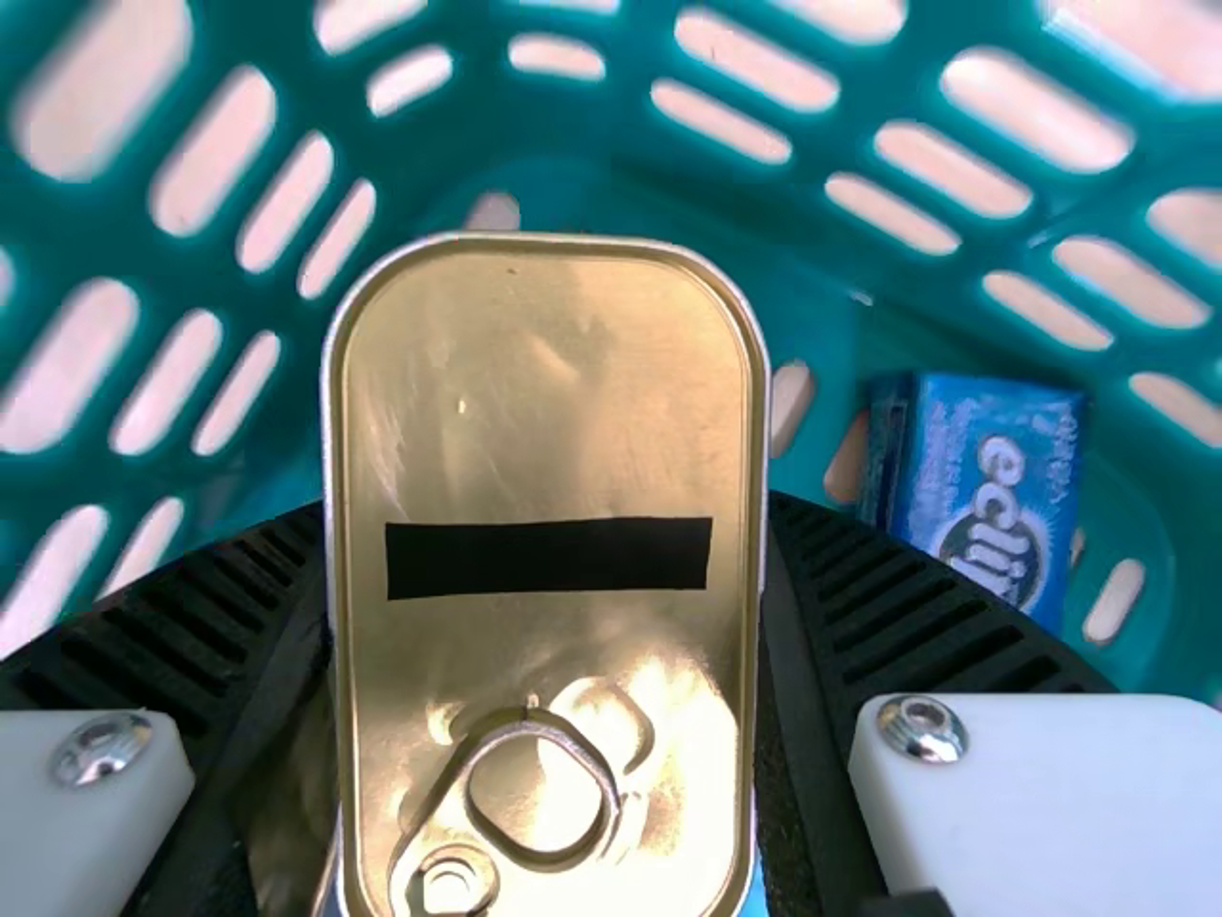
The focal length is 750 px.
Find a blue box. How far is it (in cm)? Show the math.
Location: (974, 459)
Opposite edges: (864, 488), (1075, 510)
Span in pixels = √((1075 − 864)² + (510 − 488)²) = 212 px
Actual span ≈ 4.0 cm
Depth = focal length × actual span ÷ span in pixels = 750 × 4.0 ÷ 212 = 14.2 cm
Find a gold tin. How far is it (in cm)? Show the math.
Location: (545, 692)
Opposite edges: (331, 575), (760, 575)
Span in pixels = 760 − 331 = 429 px
Actual span ≈ 5.7 cm
Depth = focal length × actual span ÷ span in pixels = 750 × 5.7 ÷ 429 = 10.0 cm
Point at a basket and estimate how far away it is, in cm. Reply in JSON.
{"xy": [974, 186], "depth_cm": 11.2}
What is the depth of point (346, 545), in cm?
9.5
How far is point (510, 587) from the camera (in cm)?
9.8
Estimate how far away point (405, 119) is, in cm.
12.2
